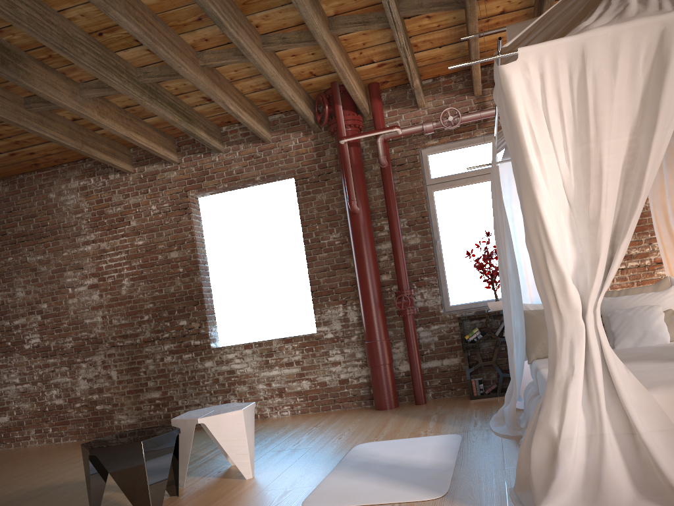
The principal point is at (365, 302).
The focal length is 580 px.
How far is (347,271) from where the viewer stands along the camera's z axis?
638cm

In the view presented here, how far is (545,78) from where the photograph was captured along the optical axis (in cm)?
256

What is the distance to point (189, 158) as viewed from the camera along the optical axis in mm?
6747

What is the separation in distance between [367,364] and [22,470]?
3598 millimetres

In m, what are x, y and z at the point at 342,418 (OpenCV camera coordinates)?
(-0.23, 1.17, 5.92)

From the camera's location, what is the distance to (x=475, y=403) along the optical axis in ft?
18.4

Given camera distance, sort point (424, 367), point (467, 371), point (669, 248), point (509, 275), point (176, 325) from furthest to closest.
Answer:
point (176, 325), point (424, 367), point (467, 371), point (669, 248), point (509, 275)

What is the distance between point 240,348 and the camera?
6.66 m

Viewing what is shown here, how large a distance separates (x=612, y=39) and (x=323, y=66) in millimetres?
3570

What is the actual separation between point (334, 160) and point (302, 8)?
7.75 feet

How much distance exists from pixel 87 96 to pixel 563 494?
512 centimetres

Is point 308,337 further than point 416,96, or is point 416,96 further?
point 308,337

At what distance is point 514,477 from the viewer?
128 inches

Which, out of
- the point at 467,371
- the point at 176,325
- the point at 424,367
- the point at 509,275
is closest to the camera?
the point at 509,275

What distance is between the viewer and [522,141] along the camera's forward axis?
255 centimetres

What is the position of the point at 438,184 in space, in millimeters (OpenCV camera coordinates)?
(769, -1270, 6232)

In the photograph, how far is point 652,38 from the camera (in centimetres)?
248

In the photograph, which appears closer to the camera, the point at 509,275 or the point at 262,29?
the point at 509,275

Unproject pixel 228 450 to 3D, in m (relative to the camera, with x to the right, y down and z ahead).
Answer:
(-0.95, 1.02, 4.04)

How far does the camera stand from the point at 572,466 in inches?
98.0

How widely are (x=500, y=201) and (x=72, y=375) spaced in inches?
225

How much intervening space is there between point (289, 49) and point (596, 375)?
13.2 feet

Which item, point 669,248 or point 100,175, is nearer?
point 669,248
